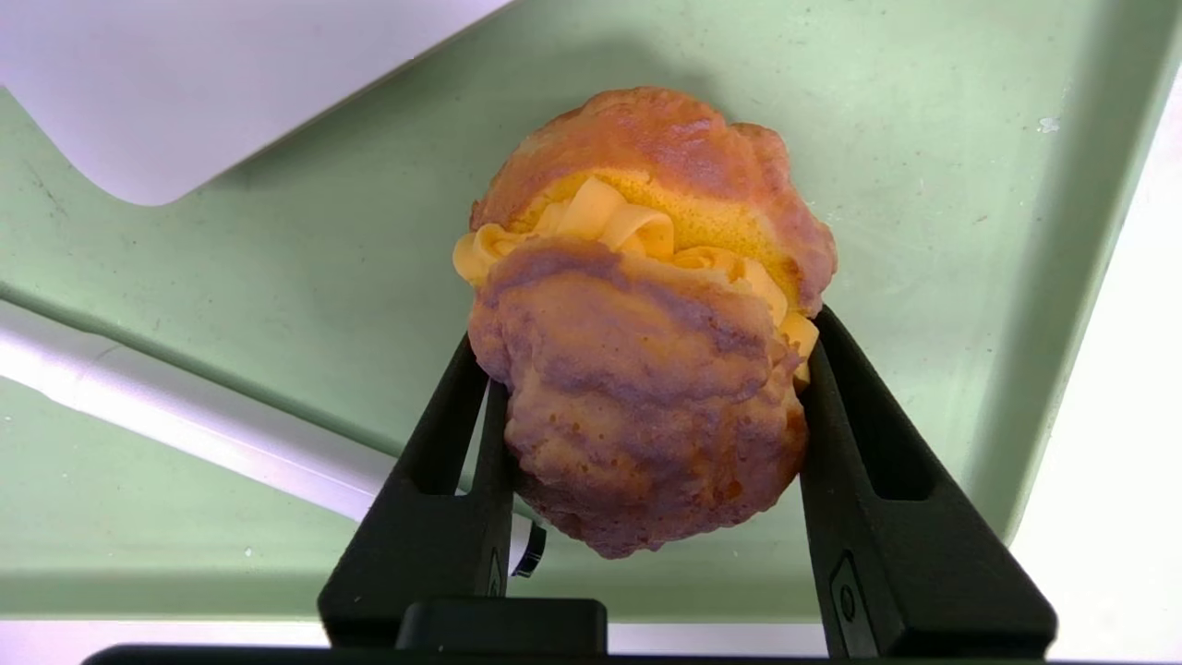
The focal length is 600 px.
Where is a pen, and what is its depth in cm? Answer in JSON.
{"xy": [184, 405], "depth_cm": 14.0}
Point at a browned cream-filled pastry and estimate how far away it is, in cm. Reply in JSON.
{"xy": [638, 369], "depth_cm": 8.6}
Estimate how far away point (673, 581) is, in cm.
17.3
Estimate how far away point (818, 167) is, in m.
0.12
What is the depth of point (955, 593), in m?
0.07
